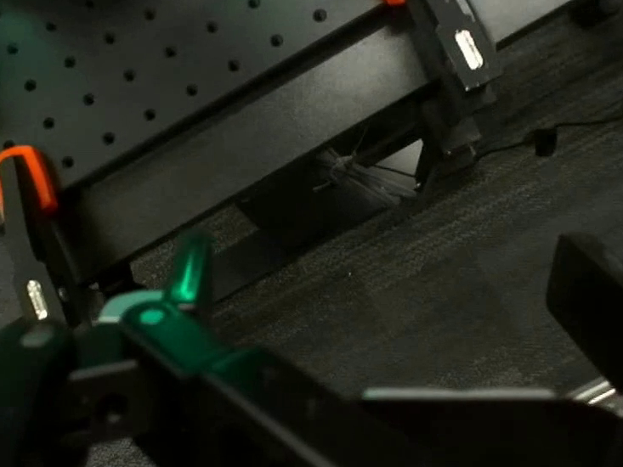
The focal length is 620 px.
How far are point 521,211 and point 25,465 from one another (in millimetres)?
1233

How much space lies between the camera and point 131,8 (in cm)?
34.6

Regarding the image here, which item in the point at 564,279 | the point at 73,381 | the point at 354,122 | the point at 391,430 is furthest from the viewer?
the point at 354,122

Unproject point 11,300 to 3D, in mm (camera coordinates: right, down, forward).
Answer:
(-173, 39, 350)

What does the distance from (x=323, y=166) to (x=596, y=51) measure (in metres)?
0.784

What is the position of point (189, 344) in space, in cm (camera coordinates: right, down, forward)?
(-2.0, 1.9, 10.4)

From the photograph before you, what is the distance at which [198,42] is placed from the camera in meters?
0.341

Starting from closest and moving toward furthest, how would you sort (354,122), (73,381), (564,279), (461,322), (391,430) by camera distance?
(391,430) → (73,381) → (564,279) → (354,122) → (461,322)

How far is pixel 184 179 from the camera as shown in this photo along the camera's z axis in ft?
1.135

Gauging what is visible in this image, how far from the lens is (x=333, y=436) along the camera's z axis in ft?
0.252

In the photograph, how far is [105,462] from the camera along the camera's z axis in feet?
3.998

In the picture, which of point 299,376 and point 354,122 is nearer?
point 299,376

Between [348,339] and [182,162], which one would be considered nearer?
[182,162]

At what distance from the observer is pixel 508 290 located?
1211 millimetres

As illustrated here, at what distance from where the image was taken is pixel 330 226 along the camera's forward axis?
112.7 cm

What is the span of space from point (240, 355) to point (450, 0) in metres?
0.256

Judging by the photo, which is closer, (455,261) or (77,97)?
(77,97)

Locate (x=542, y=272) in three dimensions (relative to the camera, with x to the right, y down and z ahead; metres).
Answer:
(0.434, 0.073, 1.211)

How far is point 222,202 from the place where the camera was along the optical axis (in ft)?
1.136

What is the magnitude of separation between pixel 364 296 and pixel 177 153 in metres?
0.914

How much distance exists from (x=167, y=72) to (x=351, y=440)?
0.987 feet

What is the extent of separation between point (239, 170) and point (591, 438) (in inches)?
10.81

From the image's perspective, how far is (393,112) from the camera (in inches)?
14.10
